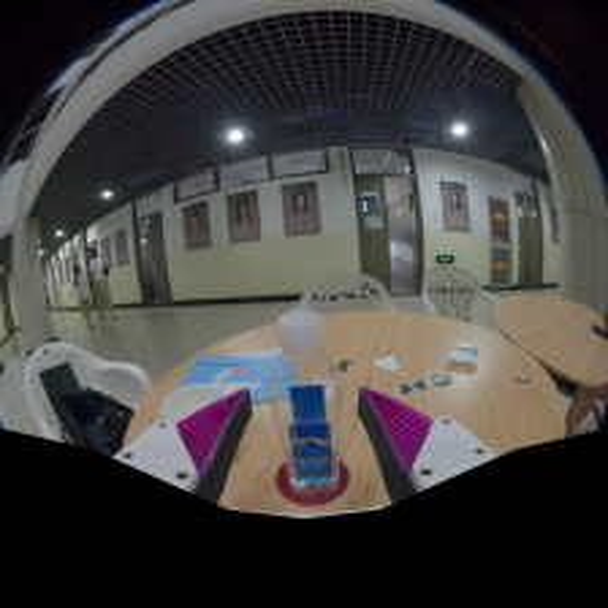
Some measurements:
Operator: Depth estimate for the spot at pixel 210,370, please.
Robot: about 0.52 meters
Operator: If you measured straight from the spot at pixel 253,332 to the spot at pixel 131,313 with a ruler, what would you get?
Robot: about 5.58 meters
Operator: I'd like the distance from the camera to the spot at pixel 131,313.
Robot: about 4.62 meters
Operator: How far does the spot at pixel 272,253 lie from the point of view of this shot?
Robot: about 4.13 meters
Operator: Along the viewing direction, how far away is the spot at pixel 487,191?
Robot: about 3.17 meters
Operator: Which object has the greater depth, the spot at pixel 253,332 or the spot at pixel 164,253?
Robot: the spot at pixel 164,253
Operator: Range to the spot at pixel 137,397?
Robot: about 1.56 meters
Operator: How far is the spot at pixel 487,191 away from the spot at pixel 164,253?
Robot: about 6.88 meters
